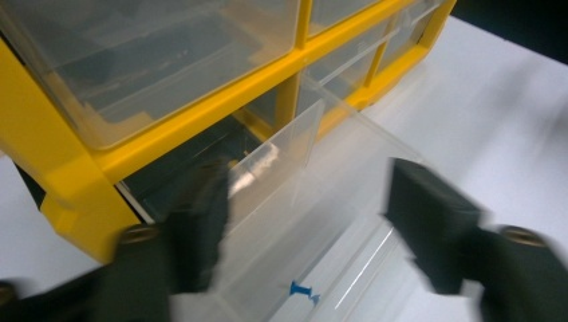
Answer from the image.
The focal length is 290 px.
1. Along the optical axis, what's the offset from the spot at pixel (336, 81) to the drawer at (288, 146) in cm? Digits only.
-6
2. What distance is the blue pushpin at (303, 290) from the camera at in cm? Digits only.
21
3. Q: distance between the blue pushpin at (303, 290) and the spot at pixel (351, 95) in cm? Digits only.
19
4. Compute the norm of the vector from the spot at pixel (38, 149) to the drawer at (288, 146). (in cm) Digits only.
12
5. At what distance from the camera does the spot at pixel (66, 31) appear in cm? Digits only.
8
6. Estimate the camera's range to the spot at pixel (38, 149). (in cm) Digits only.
9
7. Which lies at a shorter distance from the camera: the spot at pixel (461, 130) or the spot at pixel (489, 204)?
spot at pixel (489, 204)
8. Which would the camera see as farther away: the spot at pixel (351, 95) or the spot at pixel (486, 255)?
spot at pixel (351, 95)
